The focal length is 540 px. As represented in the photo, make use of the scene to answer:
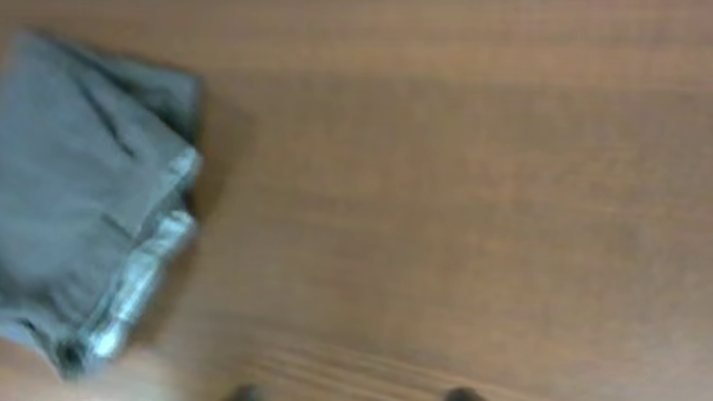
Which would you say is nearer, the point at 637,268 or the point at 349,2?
the point at 637,268

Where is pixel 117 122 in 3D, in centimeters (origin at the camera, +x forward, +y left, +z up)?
(49.7, 22.0, 7.1)

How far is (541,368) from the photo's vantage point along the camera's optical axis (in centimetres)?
40.2

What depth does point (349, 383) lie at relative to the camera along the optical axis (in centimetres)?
44.2

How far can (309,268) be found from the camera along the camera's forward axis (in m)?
0.467

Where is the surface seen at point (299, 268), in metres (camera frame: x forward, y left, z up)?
(0.469, 0.049, -0.059)

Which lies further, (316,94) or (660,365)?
(316,94)

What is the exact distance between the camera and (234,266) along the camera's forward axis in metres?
0.487

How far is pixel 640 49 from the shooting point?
414 mm

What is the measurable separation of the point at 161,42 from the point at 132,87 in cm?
5.4

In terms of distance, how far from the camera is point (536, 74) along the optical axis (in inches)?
17.08

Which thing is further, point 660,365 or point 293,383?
point 293,383

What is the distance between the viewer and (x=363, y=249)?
455 mm

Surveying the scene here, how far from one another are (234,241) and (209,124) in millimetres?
116

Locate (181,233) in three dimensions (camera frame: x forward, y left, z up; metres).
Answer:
(0.483, 0.157, -0.029)

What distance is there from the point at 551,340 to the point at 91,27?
544mm

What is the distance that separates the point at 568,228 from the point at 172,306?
13.87 inches

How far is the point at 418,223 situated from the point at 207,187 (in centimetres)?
20.2

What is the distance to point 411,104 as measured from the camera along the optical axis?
0.460 meters

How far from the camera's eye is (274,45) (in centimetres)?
50.7

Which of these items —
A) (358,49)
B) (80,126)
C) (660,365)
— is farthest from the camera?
(80,126)

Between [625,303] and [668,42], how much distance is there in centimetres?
19.7

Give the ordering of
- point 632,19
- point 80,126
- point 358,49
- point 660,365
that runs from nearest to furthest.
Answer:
point 660,365, point 632,19, point 358,49, point 80,126
